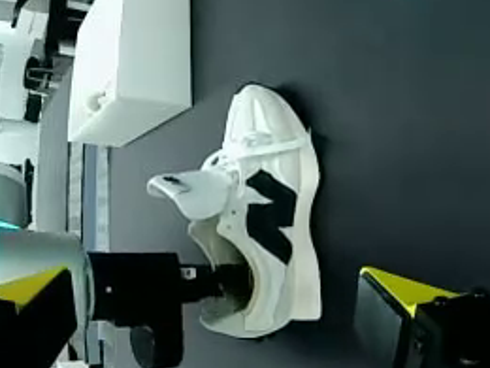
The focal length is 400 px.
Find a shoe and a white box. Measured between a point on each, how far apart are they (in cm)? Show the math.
Shoe: pixel (249, 199), depth ≈ 39.8 cm
White box: pixel (132, 72), depth ≈ 63.6 cm
Difference across the image ≈ 23.8 cm
Depth difference = 63.6 − 39.8 = 23.8 cm
Total distance = √(difference across the image² + depth difference²) = √(23.8² + 23.8²) = 33.7 cm
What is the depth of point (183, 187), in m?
0.37
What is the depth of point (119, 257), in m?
0.32
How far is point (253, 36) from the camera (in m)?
0.56
